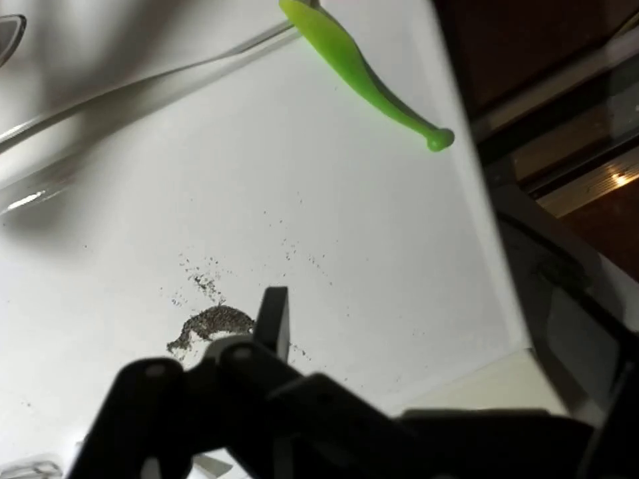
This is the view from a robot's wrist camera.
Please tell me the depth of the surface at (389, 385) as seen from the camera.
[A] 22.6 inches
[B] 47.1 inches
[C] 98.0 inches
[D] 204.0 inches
[A] 22.6 inches

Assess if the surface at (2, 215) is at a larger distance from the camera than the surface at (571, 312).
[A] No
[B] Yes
[B] Yes

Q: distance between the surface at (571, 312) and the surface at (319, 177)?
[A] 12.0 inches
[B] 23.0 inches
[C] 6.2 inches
[A] 12.0 inches

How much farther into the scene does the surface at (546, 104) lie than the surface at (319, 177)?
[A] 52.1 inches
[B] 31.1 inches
[B] 31.1 inches

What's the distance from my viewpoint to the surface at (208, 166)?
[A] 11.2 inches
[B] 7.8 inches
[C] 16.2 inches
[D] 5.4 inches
[C] 16.2 inches

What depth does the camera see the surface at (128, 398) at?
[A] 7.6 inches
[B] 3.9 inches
[B] 3.9 inches

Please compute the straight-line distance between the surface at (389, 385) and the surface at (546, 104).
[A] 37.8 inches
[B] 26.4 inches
[A] 37.8 inches

